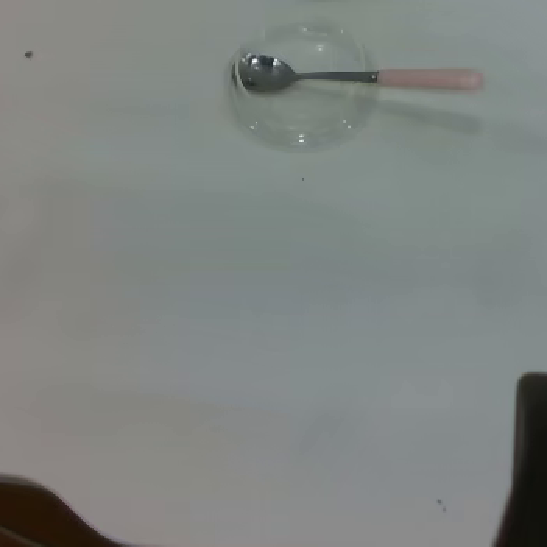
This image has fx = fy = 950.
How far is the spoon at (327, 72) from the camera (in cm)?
56.3
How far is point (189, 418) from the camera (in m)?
0.463
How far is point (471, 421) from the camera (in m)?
0.463
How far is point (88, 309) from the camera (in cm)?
49.1
